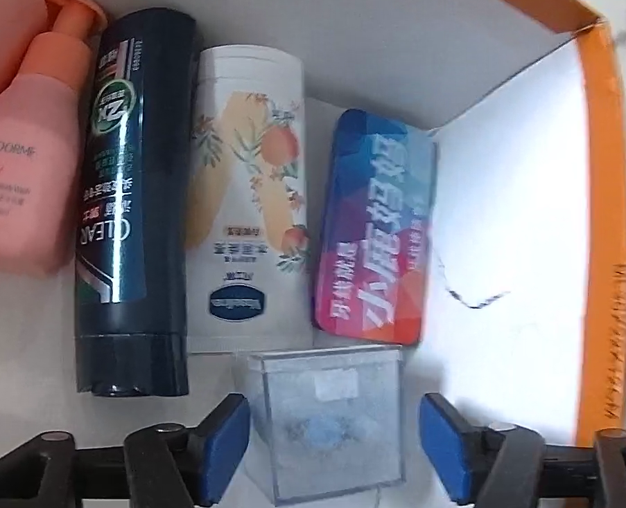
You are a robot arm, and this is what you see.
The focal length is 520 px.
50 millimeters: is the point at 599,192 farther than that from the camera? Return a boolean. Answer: True
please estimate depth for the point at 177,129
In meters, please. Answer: Around 0.169 meters.
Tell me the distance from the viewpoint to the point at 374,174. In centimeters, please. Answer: Around 20.9 centimeters.
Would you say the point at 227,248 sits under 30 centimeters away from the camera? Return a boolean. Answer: True
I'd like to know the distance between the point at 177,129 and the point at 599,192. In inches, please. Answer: Around 5.3 inches.
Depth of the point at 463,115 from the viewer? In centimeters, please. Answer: Around 21.2 centimeters.
